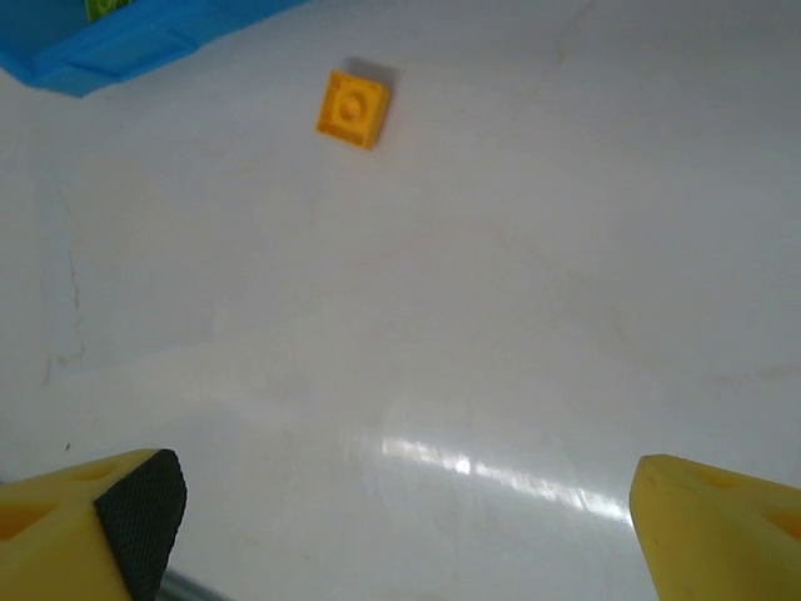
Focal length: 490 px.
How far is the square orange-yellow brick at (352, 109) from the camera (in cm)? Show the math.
True size ≈ 3.1 cm
Edge pixels: (344, 140), (362, 79)
Apparent size = √((362 − 344)² + (140 − 79)²) = 64 px
Distance = focal length × true size ÷ apparent size = 490 × 3.1 ÷ 64 = 23.7 cm
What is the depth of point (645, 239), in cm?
20.5
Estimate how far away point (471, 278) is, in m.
0.240
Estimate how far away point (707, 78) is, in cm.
18.9
